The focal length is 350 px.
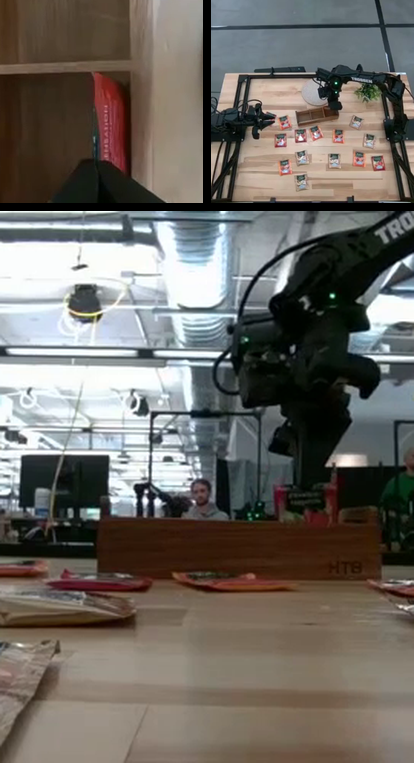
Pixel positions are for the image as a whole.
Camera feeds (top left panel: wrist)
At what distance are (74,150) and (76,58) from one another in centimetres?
5.0

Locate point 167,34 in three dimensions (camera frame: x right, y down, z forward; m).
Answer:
(0.033, -0.034, 0.186)

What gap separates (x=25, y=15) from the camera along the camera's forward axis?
0.626ft

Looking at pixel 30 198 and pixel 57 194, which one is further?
pixel 30 198

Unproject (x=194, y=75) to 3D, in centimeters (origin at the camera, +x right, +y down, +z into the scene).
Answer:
(4.7, -1.3, 18.6)

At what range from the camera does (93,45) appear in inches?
7.33

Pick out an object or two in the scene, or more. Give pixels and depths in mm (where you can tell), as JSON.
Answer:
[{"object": "sachet", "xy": [109, 137], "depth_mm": 129}, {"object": "tray", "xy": [59, 67]}]

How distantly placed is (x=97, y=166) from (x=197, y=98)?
0.10 meters

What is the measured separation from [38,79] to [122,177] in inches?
4.38

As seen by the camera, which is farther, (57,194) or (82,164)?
(82,164)

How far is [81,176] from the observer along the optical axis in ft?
0.30

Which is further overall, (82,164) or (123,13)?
(123,13)

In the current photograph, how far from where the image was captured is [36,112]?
0.19m

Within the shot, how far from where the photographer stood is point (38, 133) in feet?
0.63

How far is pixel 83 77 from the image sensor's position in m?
0.19

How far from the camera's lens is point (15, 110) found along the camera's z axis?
18.7cm

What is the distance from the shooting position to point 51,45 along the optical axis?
190mm
